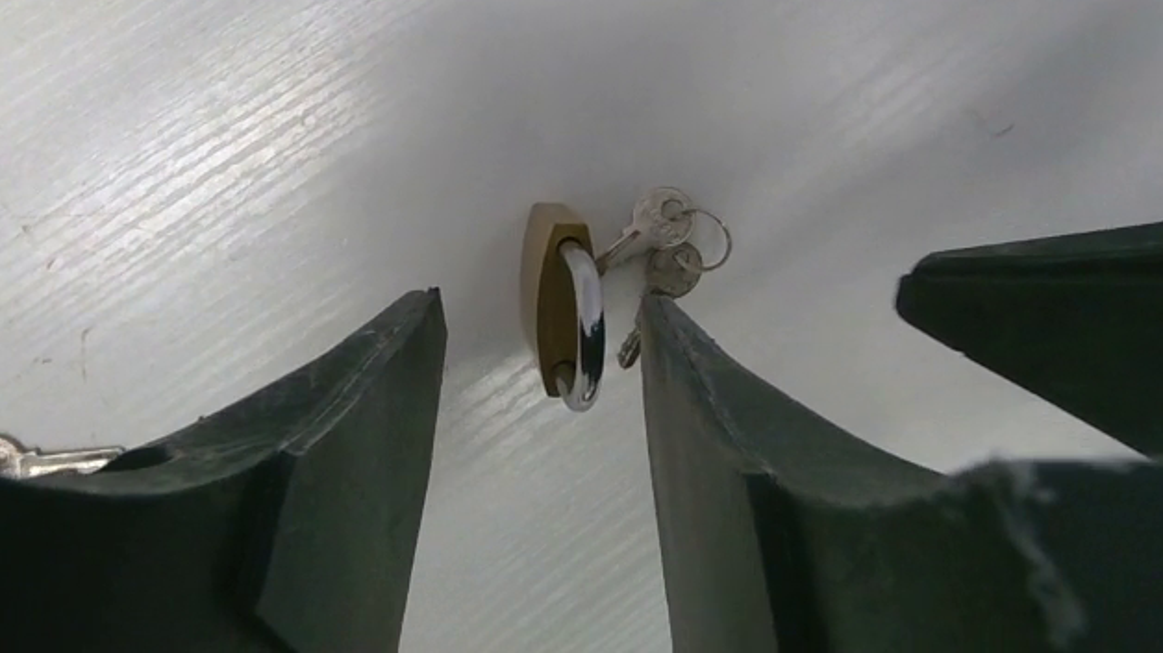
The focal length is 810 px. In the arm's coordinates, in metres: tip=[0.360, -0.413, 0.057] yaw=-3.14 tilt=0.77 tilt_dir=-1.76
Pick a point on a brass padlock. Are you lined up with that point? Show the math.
Brass padlock: at (562, 283)
Where the gripper would land if it went straight down: (537, 295)
Error right in the image ≈ 0.004 m
Error up in the image ≈ 0.003 m
Image right, in the arm's axes = (cos(yaw), sin(yaw)) = (cos(-3.14), sin(-3.14)) = (-1.000, -0.002)
Image up, in the arm's axes = (-sin(yaw), cos(yaw)) = (0.002, -1.000)
Move = error right × image right + error up × image up = 0.004 × (-1.000, -0.002) + 0.003 × (0.002, -1.000) = (-0.004, -0.003) m
Goal = tip + move = (0.360, -0.413) + (-0.004, -0.003) = (0.356, -0.416) m
Length of the move = √((-0.004)² + (-0.003)²) = 0.005 m
Lined up (within 0.02 m)? 0.005 < 0.02, so yes
